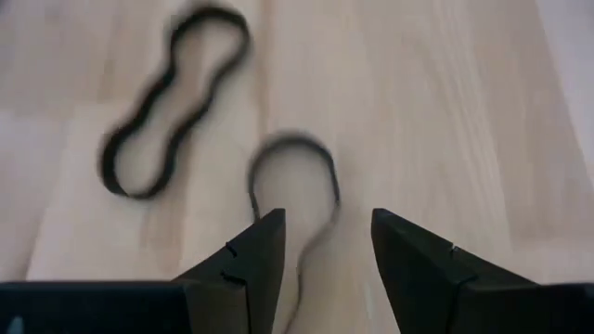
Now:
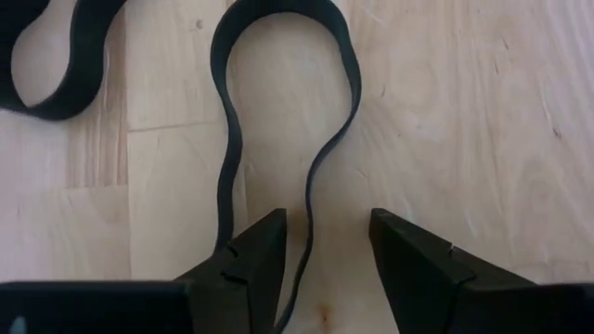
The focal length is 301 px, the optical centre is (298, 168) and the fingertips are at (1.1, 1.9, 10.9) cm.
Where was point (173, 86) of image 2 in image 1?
[219, 188]
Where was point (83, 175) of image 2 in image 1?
[152, 239]
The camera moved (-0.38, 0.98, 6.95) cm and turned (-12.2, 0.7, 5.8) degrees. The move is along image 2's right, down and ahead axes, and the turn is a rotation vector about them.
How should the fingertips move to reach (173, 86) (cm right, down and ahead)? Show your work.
Match in image 1: (219, 188)
Lens distortion: small
Without the rotation = (219, 188) rotated by (12.2, -0.7, -5.8) degrees = (214, 132)
Shift in y = 132 − 86 = 46 px
Pixels from centre = 132 − 168 = -36 px
Depth = (focal length × move down − pixels from centre × move ahead) / shift = (301 × 0.98 − (-36) × 6.95) / 46 = (294.98 − (-250.2)) / 46 = 545.18 / 46 = 11.9 cm
Right of the camera = (x − centre x) × depth / focal length = (173 − 298) × 11.9 / 301 = -4.9 cm
Down from the camera = (y − centre y) × depth / focal length = (86 − 168) × 11.9 / 301 = -3.2 cm
From the fingertips = (right, down, depth) − fingertips = (-4.9, -3.2, 11.9) − (1.1, 1.9, 10.9) = (-6.0, -5.1, 1.0) cm
Is that point where the fingertips would close? no
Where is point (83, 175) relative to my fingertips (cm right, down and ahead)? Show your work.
Match in image 1: (152, 239)
Lens distortion: small
Without the rotation = (152, 239) rotated by (12.2, -0.7, -5.8) degrees = (157, 188)
Shift in x = 157 − 83 = 74 px
Pixels from centre = 157 − 298 = -141 px
Depth = (focal length × move right − pixels from centre × move ahead) / shift = (301 × (-0.38) − (-141) × 6.95) / 74 = (-114.38 − (-979.95)) / 74 = 865.57 / 74 = 11.7 cm
Right of the camera = (x − centre x) × depth / focal length = (83 − 298) × 11.7 / 301 = -8.4 cm
Down from the camera = (y − centre y) × depth / focal length = (175 − 168) × 11.7 / 301 = 0.3 cm
From the fingertips = (right, down, depth) − fingertips = (-8.4, 0.3, 11.7) − (1.1, 1.9, 10.9) = (-9.5, -1.6, 0.8) cm
Is that point where the fingertips would close? no
